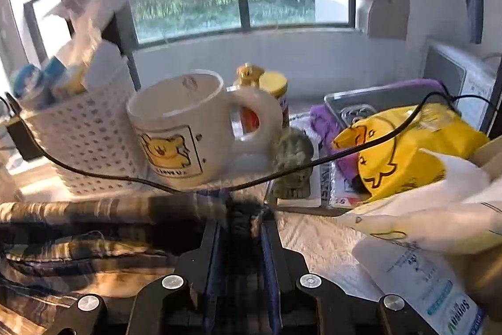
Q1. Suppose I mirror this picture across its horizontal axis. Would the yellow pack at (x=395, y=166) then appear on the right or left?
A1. Right

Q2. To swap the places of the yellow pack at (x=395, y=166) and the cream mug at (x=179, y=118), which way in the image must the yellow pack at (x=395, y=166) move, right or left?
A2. Left

